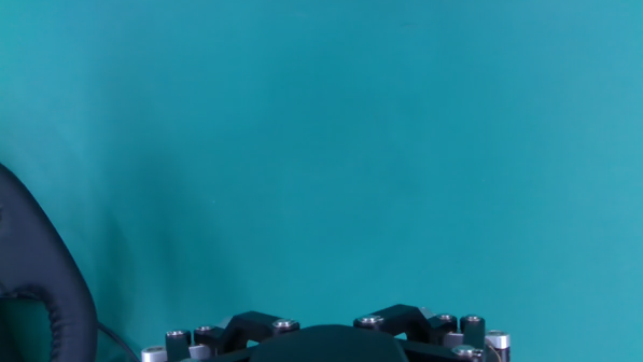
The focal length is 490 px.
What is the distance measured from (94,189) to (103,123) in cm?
6.0

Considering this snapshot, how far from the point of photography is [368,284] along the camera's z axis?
1.455 ft

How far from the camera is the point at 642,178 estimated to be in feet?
1.455

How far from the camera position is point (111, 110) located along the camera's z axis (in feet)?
1.456

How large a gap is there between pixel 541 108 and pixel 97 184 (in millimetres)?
408

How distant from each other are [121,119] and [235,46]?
0.399 feet

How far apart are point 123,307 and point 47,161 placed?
5.83 inches

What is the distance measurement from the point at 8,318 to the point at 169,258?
152mm

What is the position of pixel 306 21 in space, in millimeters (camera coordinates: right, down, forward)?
(-14, -145, 444)

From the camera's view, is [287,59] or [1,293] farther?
[287,59]

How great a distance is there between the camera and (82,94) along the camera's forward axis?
444 mm

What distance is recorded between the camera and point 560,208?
443 mm

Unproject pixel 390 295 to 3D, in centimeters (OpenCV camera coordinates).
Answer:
(6.3, 10.5, 44.3)

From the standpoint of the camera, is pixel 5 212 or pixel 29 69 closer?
pixel 5 212

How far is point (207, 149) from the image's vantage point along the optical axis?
0.444 metres

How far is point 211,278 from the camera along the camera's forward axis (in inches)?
17.46

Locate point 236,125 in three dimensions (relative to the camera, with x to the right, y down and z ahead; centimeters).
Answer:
(-7.7, -5.0, 44.4)

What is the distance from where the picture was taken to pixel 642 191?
44.3 centimetres

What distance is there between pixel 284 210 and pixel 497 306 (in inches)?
8.40

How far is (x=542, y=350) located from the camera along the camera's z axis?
0.443 metres

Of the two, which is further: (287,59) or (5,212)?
(287,59)
